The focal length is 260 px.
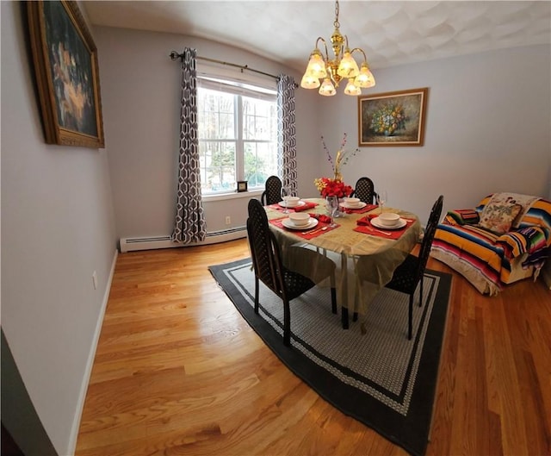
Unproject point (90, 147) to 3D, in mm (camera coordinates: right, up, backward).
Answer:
(-1429, 620, -2025)

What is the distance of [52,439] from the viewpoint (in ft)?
3.39

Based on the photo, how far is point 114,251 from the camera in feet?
10.4

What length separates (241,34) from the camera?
123 inches

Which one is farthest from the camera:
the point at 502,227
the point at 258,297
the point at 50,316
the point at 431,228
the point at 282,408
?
the point at 502,227

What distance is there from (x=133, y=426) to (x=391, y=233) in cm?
190

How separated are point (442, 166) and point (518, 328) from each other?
247 cm

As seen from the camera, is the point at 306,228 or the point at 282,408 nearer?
the point at 282,408

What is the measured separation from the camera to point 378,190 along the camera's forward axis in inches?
174

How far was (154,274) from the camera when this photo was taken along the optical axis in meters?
2.87

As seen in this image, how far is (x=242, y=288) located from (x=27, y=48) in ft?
7.00

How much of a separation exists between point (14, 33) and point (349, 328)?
2.42 metres

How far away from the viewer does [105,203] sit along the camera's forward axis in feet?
9.13

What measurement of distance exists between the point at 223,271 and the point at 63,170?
176 centimetres

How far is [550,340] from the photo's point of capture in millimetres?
1885

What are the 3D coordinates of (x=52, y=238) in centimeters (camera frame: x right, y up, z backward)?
(-107, -5, -126)

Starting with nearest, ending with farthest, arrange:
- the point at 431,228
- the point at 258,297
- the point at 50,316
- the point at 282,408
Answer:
the point at 50,316, the point at 282,408, the point at 431,228, the point at 258,297

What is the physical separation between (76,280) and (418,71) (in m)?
4.64

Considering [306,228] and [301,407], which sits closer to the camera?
[301,407]

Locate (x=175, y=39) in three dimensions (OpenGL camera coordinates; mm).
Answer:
(-1207, 2269, -3150)

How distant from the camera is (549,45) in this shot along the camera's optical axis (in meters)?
2.88

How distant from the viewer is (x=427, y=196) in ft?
13.0

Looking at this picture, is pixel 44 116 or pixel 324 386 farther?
pixel 324 386
